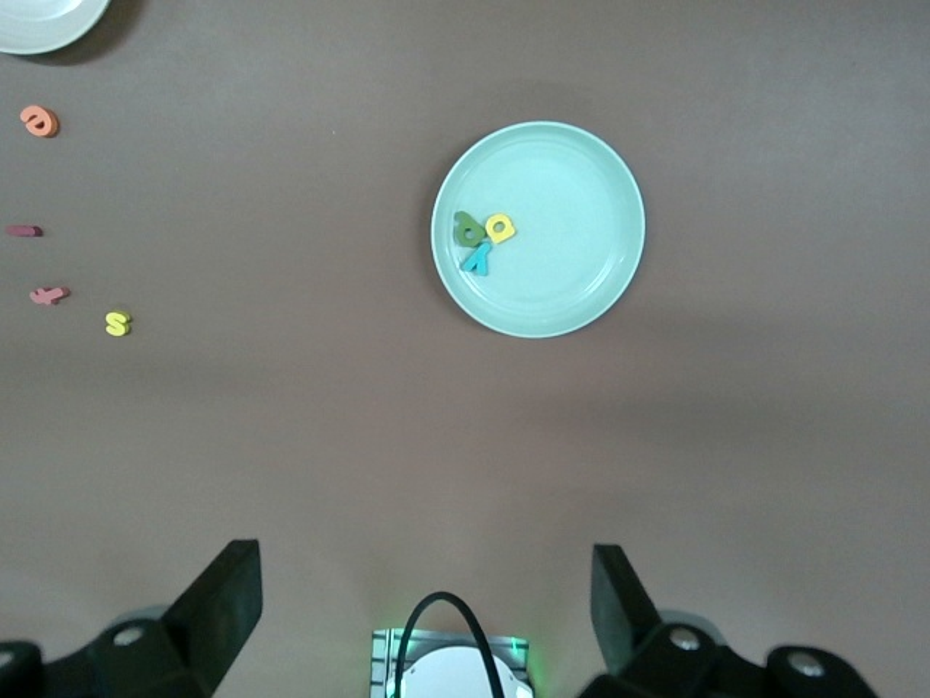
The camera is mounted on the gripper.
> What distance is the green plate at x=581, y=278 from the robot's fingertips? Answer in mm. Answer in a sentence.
The gap between the jaw tips and the green plate at x=581, y=278 is about 432 millimeters.
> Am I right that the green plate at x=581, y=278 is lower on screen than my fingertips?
No.
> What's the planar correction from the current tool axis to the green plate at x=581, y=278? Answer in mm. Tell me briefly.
It's 127 millimeters to the right and 85 millimeters up.
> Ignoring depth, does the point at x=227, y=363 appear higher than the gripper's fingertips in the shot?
Yes.
